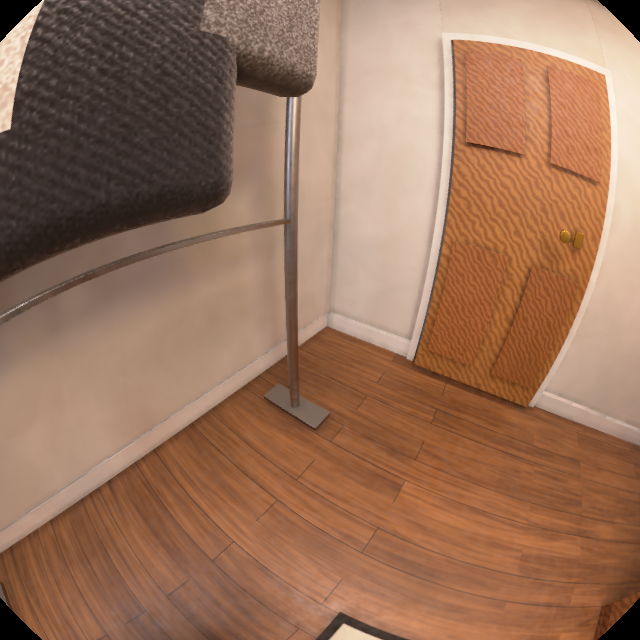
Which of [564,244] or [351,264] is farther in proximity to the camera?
[351,264]

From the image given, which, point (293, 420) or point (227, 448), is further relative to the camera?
point (293, 420)

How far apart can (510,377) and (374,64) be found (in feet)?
7.007

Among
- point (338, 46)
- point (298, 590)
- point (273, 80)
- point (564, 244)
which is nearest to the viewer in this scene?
point (273, 80)

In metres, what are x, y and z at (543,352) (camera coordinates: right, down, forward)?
(1.267, 0.184, 1.049)

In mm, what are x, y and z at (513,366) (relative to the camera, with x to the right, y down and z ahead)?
(1148, 276, 1195)

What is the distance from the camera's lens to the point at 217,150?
31.5 centimetres

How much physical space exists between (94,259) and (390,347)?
178.6 cm

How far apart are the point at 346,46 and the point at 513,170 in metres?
1.369

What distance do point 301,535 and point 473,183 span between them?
175.8cm

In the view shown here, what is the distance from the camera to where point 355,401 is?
1382 millimetres

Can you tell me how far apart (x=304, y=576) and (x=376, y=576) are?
0.259 meters

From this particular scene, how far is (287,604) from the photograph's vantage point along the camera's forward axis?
1.546 ft

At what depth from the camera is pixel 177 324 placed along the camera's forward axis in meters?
0.976

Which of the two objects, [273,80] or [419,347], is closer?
[273,80]

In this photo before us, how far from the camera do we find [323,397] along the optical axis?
1.404m

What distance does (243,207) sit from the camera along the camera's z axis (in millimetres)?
1063

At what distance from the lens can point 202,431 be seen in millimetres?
1131

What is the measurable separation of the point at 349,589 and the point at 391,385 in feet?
3.797

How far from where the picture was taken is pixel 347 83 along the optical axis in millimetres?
1164

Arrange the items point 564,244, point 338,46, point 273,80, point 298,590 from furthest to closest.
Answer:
point 338,46, point 564,244, point 298,590, point 273,80

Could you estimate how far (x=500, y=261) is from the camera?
3.478 feet

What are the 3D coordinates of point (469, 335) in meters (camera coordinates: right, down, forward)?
(0.873, 0.091, 1.315)
